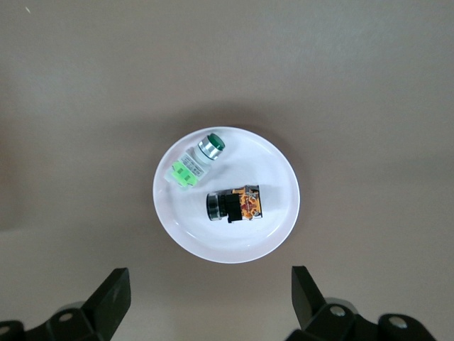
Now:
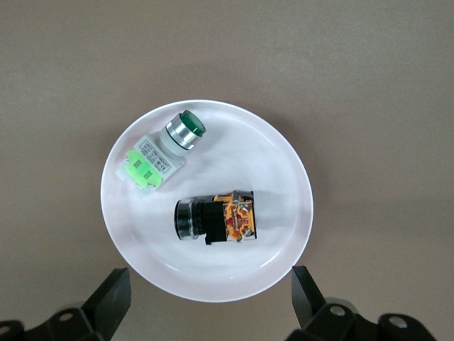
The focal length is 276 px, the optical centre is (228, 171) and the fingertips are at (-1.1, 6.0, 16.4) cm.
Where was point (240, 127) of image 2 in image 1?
[249, 142]
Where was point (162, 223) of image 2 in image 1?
[195, 209]
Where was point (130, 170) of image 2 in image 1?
[175, 175]
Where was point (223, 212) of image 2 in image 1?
[239, 200]
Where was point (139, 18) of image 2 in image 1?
[174, 71]
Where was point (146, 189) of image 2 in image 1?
[186, 187]
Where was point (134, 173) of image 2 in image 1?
[178, 177]
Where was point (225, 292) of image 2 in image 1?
[241, 255]
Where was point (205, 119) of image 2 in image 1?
[224, 138]
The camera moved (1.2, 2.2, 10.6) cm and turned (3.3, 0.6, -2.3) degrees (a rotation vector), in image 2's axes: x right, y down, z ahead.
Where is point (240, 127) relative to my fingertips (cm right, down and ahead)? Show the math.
Match in image 1: (249, 142)
Lens distortion: small
Without the rotation = (249, 142) rotated by (-3.3, -0.6, 2.3) degrees = (247, 159)
Disparity in y = 159 − 127 = 32 px
Pixels from centre = 159 − 171 = -12 px
Depth = (focal length × move down − pixels from centre × move ahead) ÷ disparity = (276 × 2.2 − (-12) × 10.6) ÷ 32 = (607.2 − (-127.2)) ÷ 32 = 734.4 ÷ 32 = 22.9 cm
Right of the camera = (x − centre x) × depth ÷ focal length = (240 − 228) × 22.9 ÷ 276 = 1.0 cm
Down from the camera = (y − centre y) × depth ÷ focal length = (127 − 171) × 22.9 ÷ 276 = -3.7 cm
From the fingertips = (right, down, depth) − fingertips = (1.0, -3.7, 22.9) − (-1.1, 6.0, 16.4) = (2.1, -9.7, 6.5) cm
Between the fingers? no
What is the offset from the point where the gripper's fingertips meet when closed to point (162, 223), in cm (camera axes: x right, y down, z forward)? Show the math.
Match in image 1: (195, 209)
Lens distortion: small
Without the rotation = (195, 209) rotated by (-3.3, -0.6, 2.3) degrees = (190, 224)
Disparity in x = 190 − 162 = 28 px
Pixels from centre = 190 − 228 = -38 px
Depth = (focal length × move right − pixels from centre × move ahead) ÷ disparity = (276 × 1.2 − (-38) × 10.6) ÷ 28 = (331.2 − (-402.8)) ÷ 28 = 734 ÷ 28 = 26.2 cm
Right of the camera = (x − centre x) × depth ÷ focal length = (162 − 228) × 26.2 ÷ 276 = -6.3 cm
Down from the camera = (y − centre y) × depth ÷ focal length = (223 − 171) × 26.2 ÷ 276 = 4.9 cm
From the fingertips = (right, down, depth) − fingertips = (-6.3, 4.9, 26.2) − (-1.1, 6.0, 16.4) = (-5.2, -1.1, 9.8) cm
Between the fingers? no
